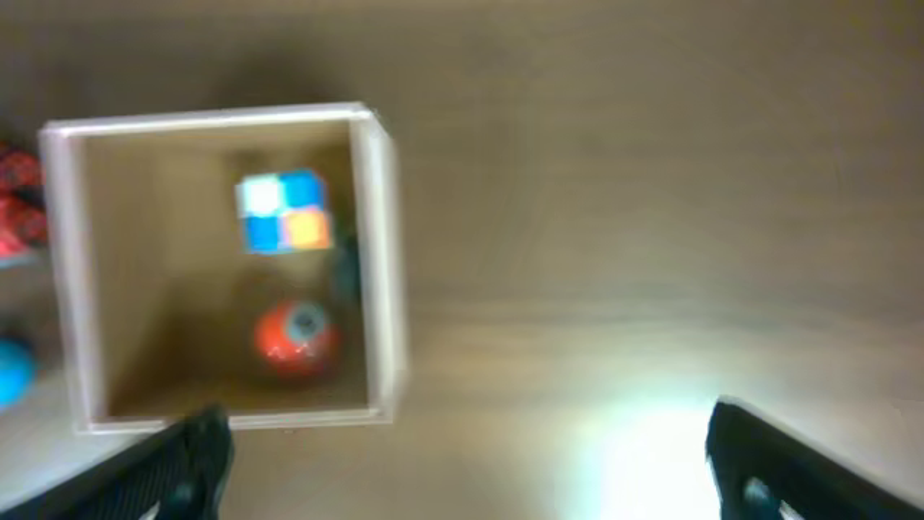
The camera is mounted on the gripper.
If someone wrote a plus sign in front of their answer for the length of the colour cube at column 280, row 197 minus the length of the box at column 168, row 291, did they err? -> Yes
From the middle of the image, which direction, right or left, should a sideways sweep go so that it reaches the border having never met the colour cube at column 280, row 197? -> Right
